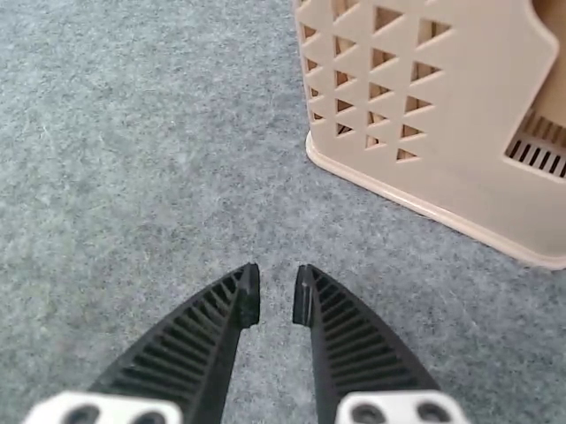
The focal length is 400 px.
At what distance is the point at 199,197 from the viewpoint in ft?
0.717

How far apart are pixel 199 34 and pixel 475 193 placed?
22.4 cm

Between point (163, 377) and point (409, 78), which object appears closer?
point (163, 377)

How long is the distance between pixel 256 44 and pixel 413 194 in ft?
0.527

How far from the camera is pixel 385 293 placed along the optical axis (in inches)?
7.12

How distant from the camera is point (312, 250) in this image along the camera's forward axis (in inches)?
7.69

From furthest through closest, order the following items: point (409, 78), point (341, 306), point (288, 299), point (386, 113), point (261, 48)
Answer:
point (261, 48) → point (288, 299) → point (386, 113) → point (409, 78) → point (341, 306)

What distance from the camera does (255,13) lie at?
0.969 feet

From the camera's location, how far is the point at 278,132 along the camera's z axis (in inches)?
9.27

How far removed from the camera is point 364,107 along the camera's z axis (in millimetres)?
166

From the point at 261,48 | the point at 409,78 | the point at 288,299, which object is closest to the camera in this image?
the point at 409,78

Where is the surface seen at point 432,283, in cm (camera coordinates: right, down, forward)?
(6.3, 3.2, 18.1)

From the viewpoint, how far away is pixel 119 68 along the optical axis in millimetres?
281

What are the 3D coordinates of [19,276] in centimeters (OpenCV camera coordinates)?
(-14.1, 3.3, 20.6)

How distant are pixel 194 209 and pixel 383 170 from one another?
10.1 cm

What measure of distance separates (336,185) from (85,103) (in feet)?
0.590

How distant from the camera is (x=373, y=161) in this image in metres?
0.192

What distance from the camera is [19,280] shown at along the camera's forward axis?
0.205 meters

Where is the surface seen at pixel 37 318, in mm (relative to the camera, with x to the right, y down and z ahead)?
(-123, 51, 193)

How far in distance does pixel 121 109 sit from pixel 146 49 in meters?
0.058

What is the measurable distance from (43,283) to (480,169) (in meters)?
0.211

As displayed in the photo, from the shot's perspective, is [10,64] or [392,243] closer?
[392,243]

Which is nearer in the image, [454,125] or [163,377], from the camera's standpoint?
[163,377]
